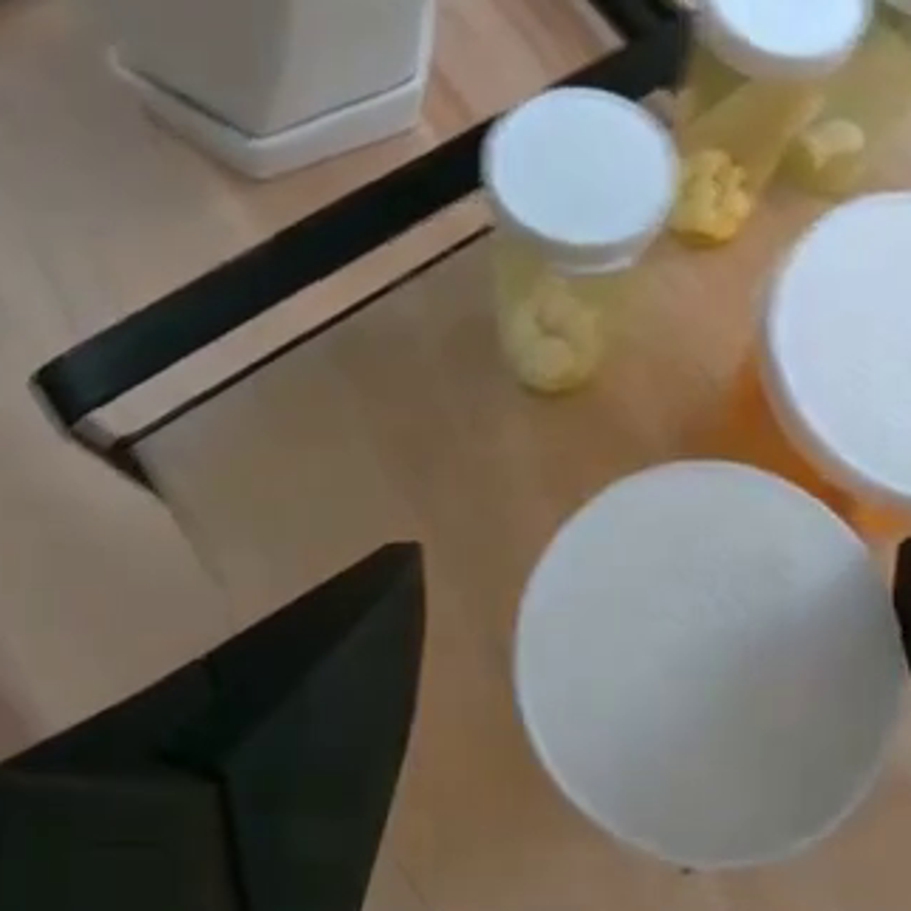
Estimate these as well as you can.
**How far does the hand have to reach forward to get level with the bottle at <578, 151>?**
Looks like 0.037 m.

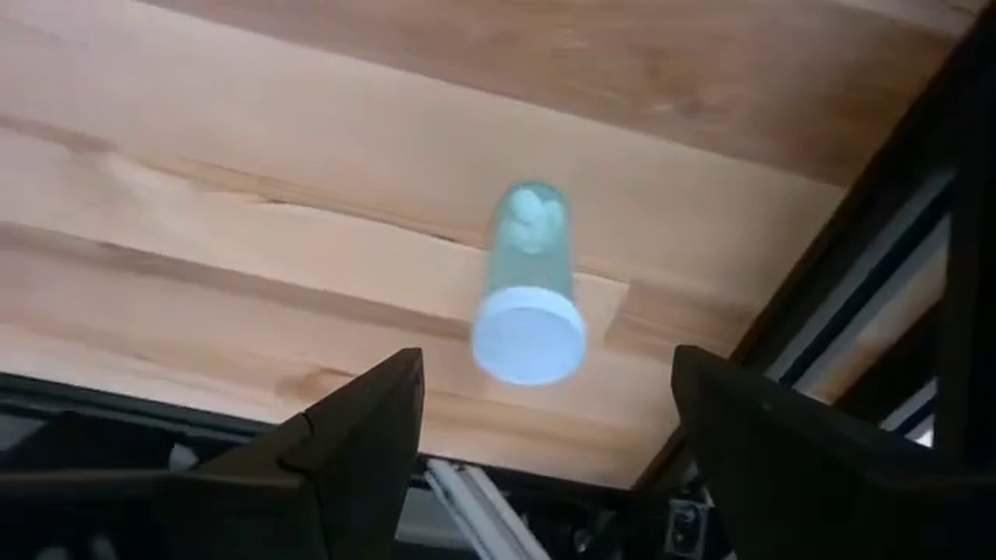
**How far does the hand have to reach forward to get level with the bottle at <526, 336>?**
Looks like 0.007 m.

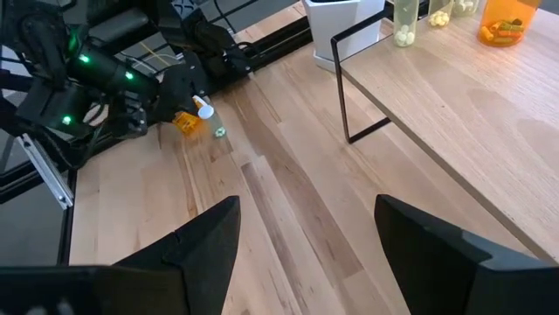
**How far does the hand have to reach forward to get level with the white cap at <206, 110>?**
Looks like 0.379 m.

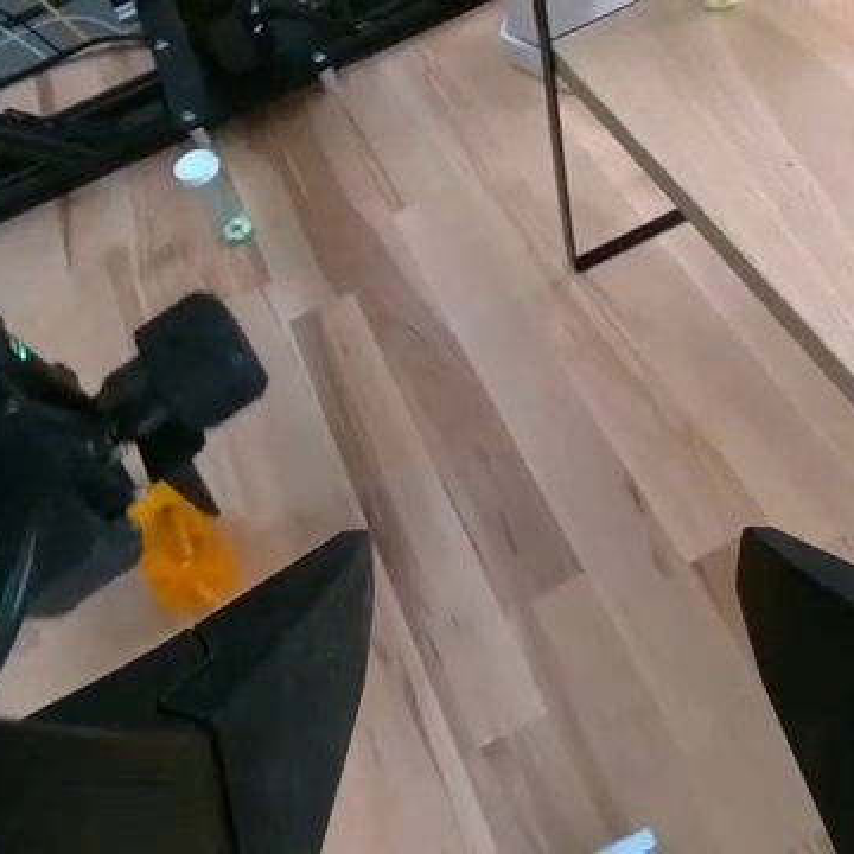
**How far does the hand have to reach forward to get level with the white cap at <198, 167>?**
Looks like 0.401 m.

